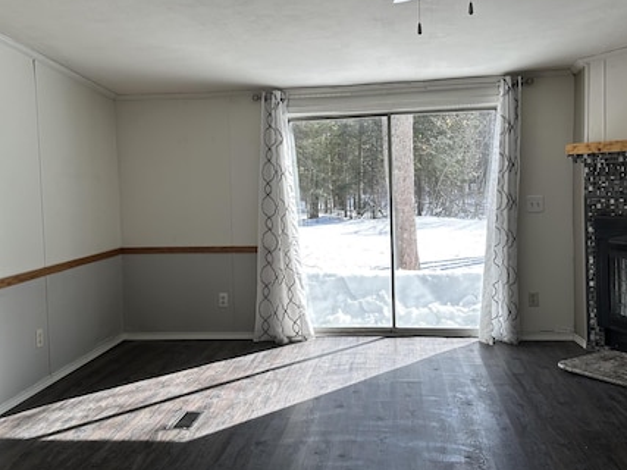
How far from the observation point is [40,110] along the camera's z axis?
3526 mm

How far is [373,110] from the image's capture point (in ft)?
14.9

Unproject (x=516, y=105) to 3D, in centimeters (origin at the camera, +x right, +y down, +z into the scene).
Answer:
(164, -106, 424)

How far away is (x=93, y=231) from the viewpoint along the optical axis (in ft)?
14.0

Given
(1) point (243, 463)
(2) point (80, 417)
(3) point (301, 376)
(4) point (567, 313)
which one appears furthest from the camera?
(4) point (567, 313)

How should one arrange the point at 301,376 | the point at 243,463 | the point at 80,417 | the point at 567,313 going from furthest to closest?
the point at 567,313 → the point at 301,376 → the point at 80,417 → the point at 243,463

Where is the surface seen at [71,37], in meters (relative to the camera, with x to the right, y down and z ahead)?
(-1.44, -1.18, 3.05)

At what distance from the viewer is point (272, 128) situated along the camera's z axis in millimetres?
4499

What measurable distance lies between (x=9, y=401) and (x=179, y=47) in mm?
2411

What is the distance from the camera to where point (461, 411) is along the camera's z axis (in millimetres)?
3066

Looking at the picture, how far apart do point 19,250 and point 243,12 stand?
2.03m

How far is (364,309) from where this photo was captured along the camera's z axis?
4.79 m

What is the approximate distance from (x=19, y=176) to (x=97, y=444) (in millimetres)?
1709

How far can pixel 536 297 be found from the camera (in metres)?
4.45

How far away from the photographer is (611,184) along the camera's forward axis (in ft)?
12.8

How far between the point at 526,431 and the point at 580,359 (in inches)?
51.5

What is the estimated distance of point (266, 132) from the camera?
178 inches

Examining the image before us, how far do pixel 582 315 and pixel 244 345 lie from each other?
2.75m

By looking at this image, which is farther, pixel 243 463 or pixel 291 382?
pixel 291 382

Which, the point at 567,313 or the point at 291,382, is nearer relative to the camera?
the point at 291,382

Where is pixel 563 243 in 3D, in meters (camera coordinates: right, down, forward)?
(2.06, 0.06, 4.39)

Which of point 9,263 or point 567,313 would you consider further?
point 567,313

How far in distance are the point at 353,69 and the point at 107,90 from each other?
2.13 metres
